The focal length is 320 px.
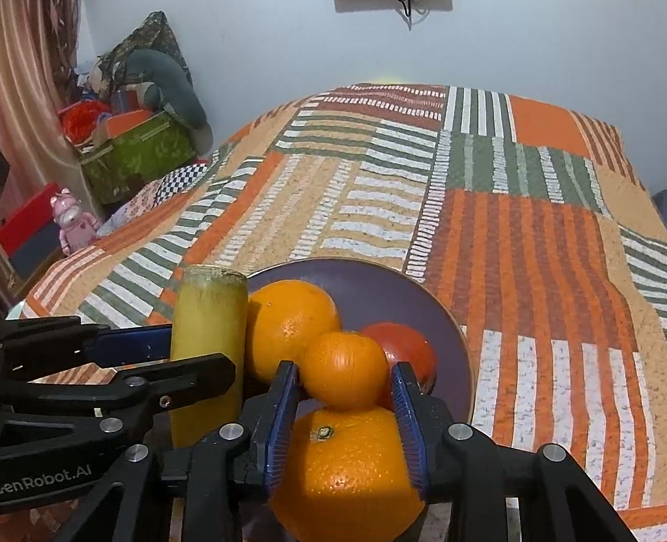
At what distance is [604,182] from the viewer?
28.8cm

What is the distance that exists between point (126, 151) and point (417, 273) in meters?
1.355

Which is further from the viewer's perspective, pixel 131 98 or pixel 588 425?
pixel 131 98

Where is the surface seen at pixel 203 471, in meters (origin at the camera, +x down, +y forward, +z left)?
(0.045, 0.059, 0.030)

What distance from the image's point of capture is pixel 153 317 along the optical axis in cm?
22.9

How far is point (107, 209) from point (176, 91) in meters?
0.669

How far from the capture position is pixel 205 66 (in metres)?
1.160

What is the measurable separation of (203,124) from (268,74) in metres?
0.419

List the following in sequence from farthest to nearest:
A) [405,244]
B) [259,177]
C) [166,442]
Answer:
[259,177], [405,244], [166,442]

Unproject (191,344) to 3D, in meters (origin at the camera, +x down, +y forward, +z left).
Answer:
(0.033, 0.134, 0.065)

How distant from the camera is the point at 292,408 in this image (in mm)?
96

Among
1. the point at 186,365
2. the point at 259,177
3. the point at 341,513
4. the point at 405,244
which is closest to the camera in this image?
the point at 341,513

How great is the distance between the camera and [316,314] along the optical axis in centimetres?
16.4

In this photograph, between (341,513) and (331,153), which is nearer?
(341,513)

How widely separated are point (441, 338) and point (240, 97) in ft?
4.689

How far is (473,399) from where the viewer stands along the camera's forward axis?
13.8 centimetres

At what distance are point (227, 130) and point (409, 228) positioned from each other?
1.399 m

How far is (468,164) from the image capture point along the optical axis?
0.333 meters

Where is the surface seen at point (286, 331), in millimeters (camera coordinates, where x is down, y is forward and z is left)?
(30, 157, 24)

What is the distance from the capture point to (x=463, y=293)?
21.2 cm

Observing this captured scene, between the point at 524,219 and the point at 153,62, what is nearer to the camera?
the point at 524,219

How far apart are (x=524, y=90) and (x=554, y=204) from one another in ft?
3.071

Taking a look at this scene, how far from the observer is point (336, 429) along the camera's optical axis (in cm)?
10.5
